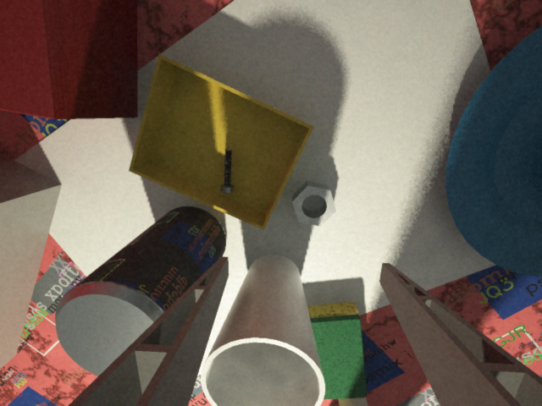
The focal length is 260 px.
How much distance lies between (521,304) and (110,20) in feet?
1.348

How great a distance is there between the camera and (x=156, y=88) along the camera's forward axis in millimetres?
186

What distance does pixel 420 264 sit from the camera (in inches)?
9.57

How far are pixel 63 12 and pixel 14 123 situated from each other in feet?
0.501

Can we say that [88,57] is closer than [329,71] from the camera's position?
Yes

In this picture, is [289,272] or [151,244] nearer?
[151,244]

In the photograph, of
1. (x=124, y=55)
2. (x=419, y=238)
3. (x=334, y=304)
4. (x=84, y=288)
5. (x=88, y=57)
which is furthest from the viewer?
(x=334, y=304)

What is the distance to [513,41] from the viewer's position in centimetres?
18.4

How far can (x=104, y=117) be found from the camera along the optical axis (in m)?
0.180

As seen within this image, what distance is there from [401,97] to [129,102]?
0.209 meters

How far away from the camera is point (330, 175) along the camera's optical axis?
22.3 centimetres

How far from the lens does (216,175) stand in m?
0.227

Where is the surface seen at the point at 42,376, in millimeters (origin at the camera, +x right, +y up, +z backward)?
(-289, -221, -333)

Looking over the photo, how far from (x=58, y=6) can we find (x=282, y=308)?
207mm

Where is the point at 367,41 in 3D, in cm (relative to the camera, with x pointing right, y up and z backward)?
(6.9, 11.7, -19.0)

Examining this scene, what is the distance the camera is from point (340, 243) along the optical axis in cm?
24.2

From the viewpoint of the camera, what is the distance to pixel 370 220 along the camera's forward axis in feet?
0.764
